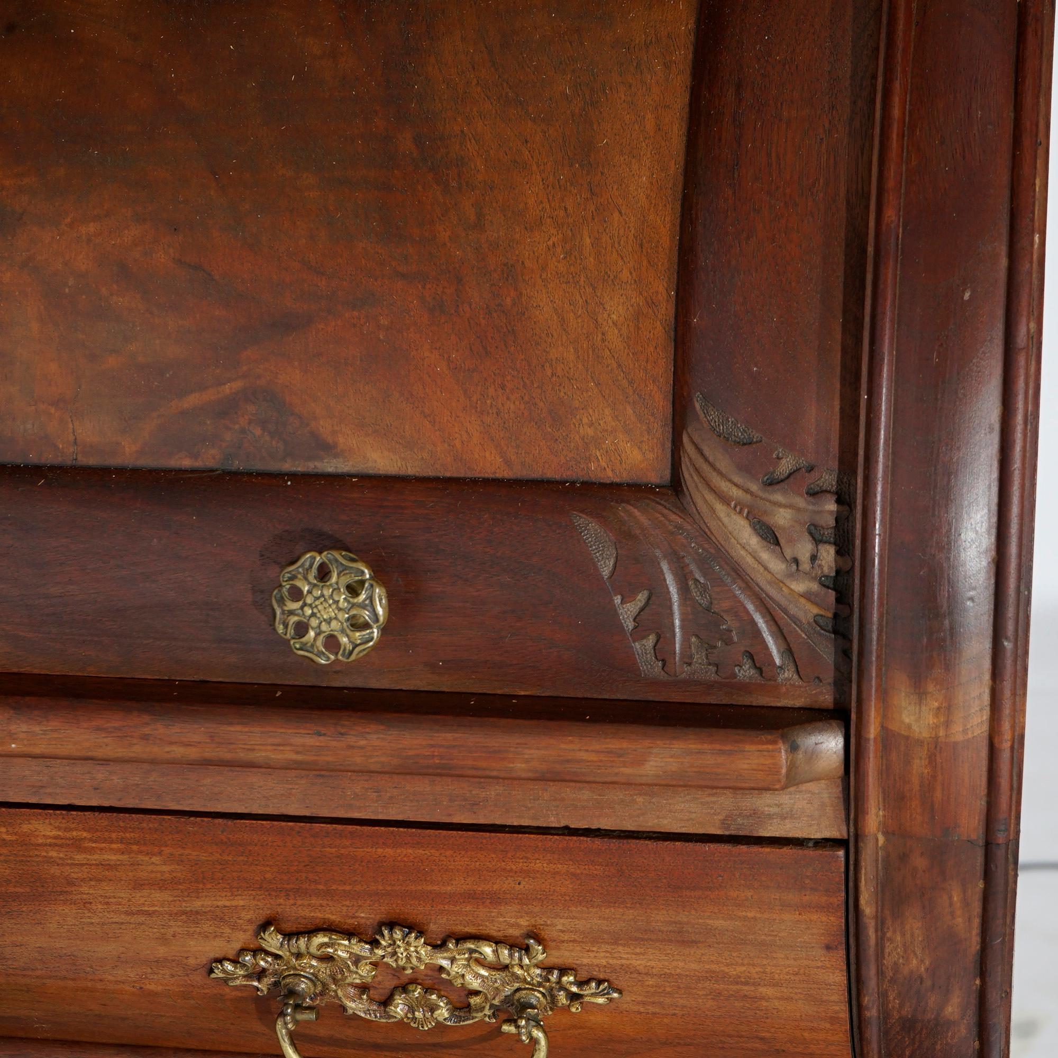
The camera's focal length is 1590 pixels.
Input: width of the floral brass medallion at column 329, row 606?
Output: 3.7 cm
Input: For this image, determine the depth of the floral brass medallion at column 329, row 606.
Output: 50.3 cm
